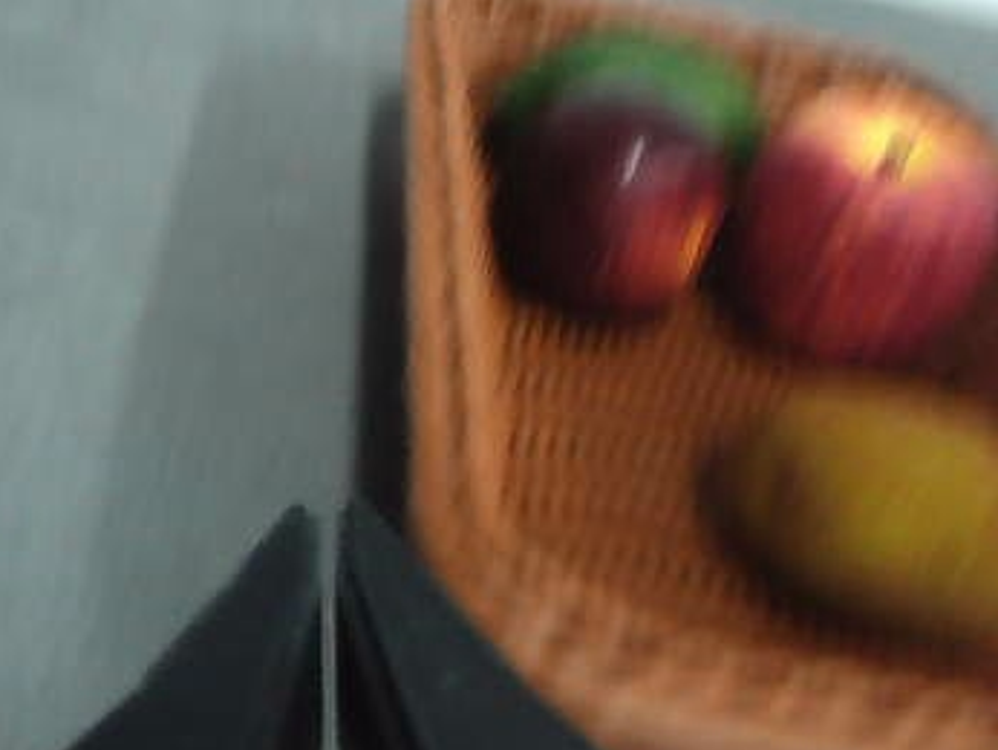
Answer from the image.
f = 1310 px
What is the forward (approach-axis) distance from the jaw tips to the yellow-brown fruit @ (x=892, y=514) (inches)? 5.0 inches
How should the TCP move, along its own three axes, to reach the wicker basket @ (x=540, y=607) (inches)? right 1.3 inches, then down 2.5 inches, then forward 3.0 inches
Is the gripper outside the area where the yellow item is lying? Yes, it is.
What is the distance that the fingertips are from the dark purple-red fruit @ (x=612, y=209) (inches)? 9.7 inches
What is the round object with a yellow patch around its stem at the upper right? It looks like an apple.
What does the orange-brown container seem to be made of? Woven wicker or a similar weave
